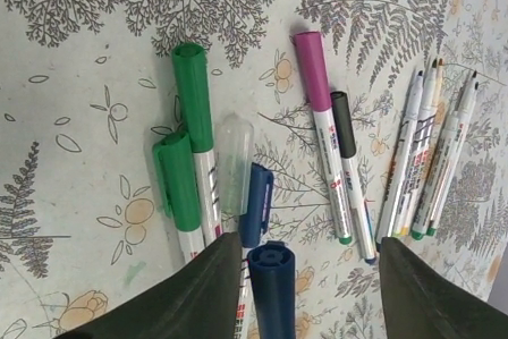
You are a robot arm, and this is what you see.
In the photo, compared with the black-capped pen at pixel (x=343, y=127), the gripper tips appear lower.
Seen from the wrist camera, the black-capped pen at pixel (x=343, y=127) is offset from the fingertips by 1.5 cm right.
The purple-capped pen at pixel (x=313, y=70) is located 11.5 cm from the end effector's fingertips.
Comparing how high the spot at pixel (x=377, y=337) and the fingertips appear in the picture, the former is lower.
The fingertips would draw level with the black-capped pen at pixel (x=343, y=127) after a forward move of 11.4 cm.
